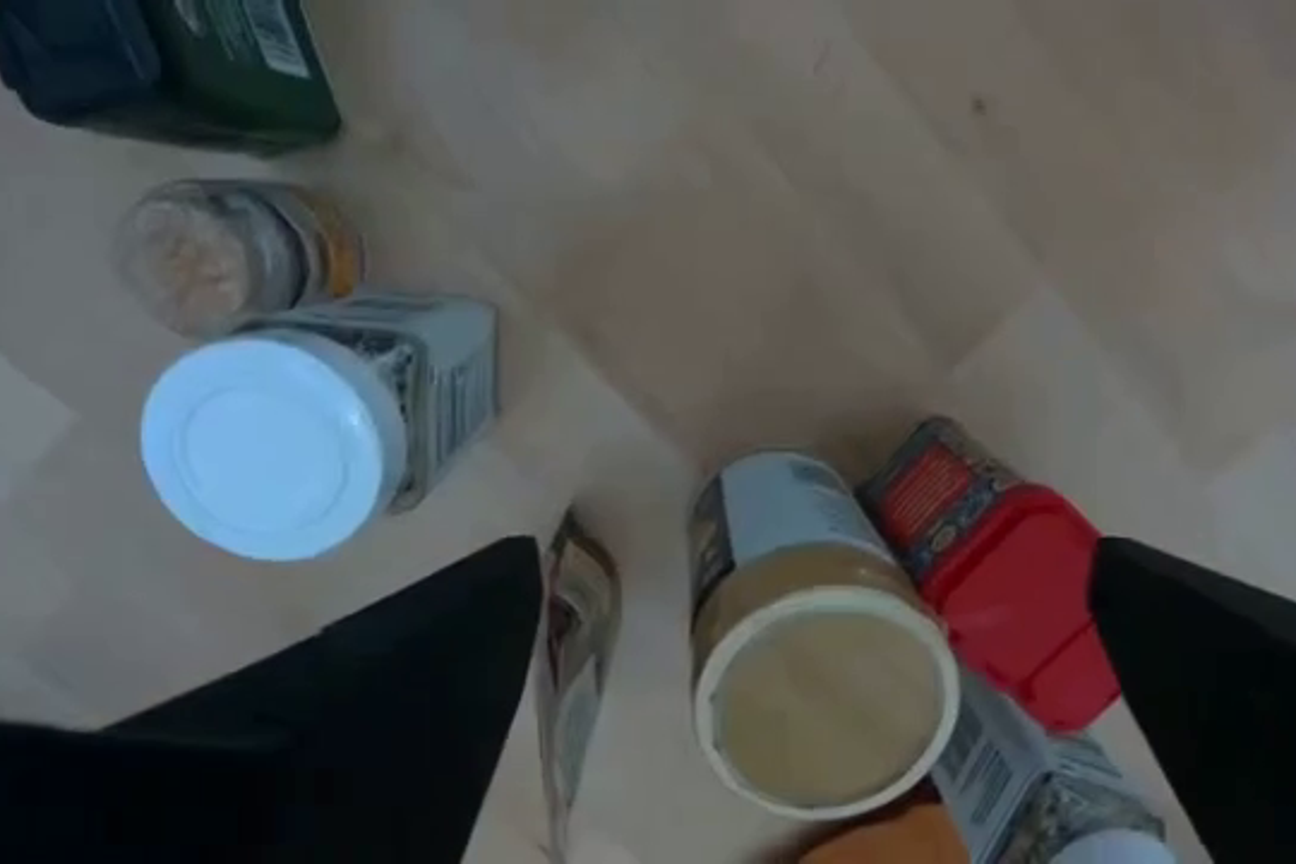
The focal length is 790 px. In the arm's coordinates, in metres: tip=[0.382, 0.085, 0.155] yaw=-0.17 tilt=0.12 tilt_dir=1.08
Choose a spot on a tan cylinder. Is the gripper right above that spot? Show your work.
Tan cylinder: at (824, 661)
Spot straight below the gripper: (758, 375)
Gap right in the picture ≈ 0.009 m
Gap up in the picture ≈ -0.044 m
Picture right, in the arm's axes = (cos(yaw), sin(yaw)) = (cos(-0.17), sin(-0.17)) = (0.986, -0.169)
Picture up, in the arm's axes = (-sin(yaw), cos(yaw)) = (0.169, 0.986)
Move = gap right × picture right + gap up × picture up = 0.009 × (0.986, -0.169) + (-0.044) × (0.169, 0.986) = (0.001, -0.045) m
New position = tip + move = (0.382, 0.085) + (0.001, -0.045) = (0.383, 0.040) m
Length of the move = √(0.001² + (-0.045)²) = 0.045 m
Lined up (within 0.02 m)? 0.045 ≥ 0.02, so no
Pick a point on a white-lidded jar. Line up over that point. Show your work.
White-lidded jar: at (313, 418)
Spot straight below the gripper: (758, 375)
Gap right in the picture ≈ -0.091 m
Gap up in the picture ≈ 0.011 m (as if seen from straight overhead; perspective puts the point's pixel below the landing spot)
Picture right, in the arm's axes = (cos(yaw), sin(yaw)) = (cos(-0.17), sin(-0.17)) = (0.986, -0.169)
Picture up, in the arm's axes = (-sin(yaw), cos(yaw)) = (0.169, 0.986)
Move = gap right × picture right + gap up × picture up = -0.091 × (0.986, -0.169) + 0.011 × (0.169, 0.986) = (-0.088, 0.026) m
New position = tip + move = (0.382, 0.085) + (-0.088, 0.026) = (0.294, 0.111) m
Length of the move = √((-0.088)² + 0.026²) = 0.092 m
Already lined up (within 0.02 m)? 0.092 ≥ 0.02, so no
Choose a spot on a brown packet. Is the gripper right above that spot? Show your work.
Brown packet: at (579, 632)
Spot straight below the gripper: (758, 375)
Gap right in the picture ≈ -0.053 m
Gap up in the picture ≈ -0.064 m
Picture right, in the arm's axes = (cos(yaw), sin(yaw)) = (cos(-0.17), sin(-0.17)) = (0.986, -0.169)
Picture up, in the arm's axes = (-sin(yaw), cos(yaw)) = (0.169, 0.986)
Move = gap right × picture right + gap up × picture up = -0.053 × (0.986, -0.169) + (-0.064) × (0.169, 0.986) = (-0.063, -0.054) m
New position = tip + move = (0.382, 0.085) + (-0.063, -0.054) = (0.319, 0.031) m
Length of the move = √((-0.063)² + (-0.054)²) = 0.083 m
Lined up (within 0.02 m)? 0.083 ≥ 0.02, so no
